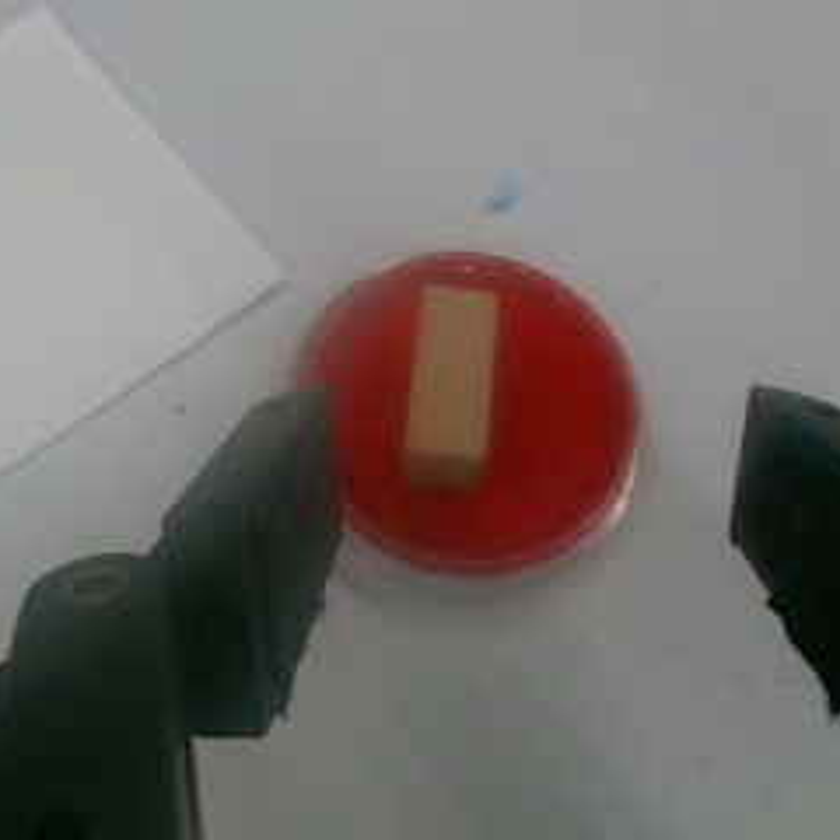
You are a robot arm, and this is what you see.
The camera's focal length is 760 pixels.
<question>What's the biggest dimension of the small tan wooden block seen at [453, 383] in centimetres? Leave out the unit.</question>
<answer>3.9</answer>
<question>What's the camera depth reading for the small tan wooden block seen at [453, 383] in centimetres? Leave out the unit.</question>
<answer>14.4</answer>
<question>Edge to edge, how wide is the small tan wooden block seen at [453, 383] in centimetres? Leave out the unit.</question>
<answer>1.6</answer>
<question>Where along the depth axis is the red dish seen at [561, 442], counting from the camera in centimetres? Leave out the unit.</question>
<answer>16.9</answer>
